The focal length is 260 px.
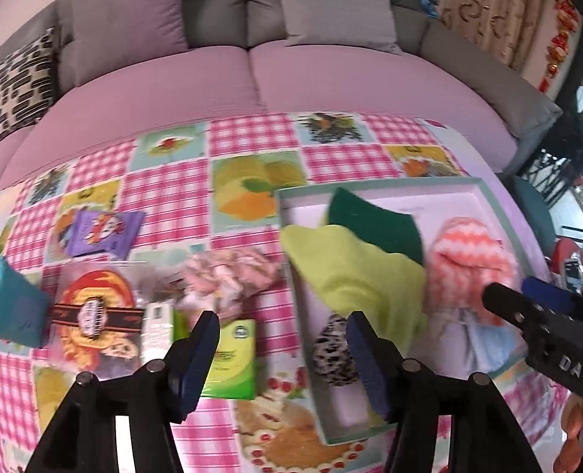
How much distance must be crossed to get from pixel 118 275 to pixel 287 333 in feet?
0.49

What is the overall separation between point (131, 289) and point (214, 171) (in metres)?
0.19

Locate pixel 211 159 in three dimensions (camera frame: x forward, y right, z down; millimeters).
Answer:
(314, -105, -103)

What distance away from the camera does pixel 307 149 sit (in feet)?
1.10

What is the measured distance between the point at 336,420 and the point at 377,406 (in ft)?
0.43

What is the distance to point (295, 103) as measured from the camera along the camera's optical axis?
45.3 cm

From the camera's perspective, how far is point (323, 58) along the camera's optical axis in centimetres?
57.2

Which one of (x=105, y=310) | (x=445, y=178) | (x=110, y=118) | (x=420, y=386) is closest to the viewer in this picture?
(x=420, y=386)

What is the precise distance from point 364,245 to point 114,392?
182 mm

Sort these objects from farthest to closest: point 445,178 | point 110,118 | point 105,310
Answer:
point 110,118 > point 445,178 > point 105,310

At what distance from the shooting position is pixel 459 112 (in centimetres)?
51.2

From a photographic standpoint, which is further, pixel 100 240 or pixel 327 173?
pixel 327 173

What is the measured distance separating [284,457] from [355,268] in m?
0.16

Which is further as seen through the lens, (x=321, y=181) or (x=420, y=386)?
(x=321, y=181)

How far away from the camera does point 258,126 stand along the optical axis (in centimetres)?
35.4

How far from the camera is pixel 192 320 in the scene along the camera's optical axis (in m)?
0.17

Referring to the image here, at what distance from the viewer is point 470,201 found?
0.970 ft

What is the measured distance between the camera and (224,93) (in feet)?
1.49

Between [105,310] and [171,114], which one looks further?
[171,114]

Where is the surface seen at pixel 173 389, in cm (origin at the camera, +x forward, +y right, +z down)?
(6.4, -3.7, 4.8)

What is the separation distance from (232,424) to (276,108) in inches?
19.74

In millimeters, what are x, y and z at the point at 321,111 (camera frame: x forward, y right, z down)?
(429, 56, -231)

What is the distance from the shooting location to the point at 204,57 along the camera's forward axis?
57.8 cm
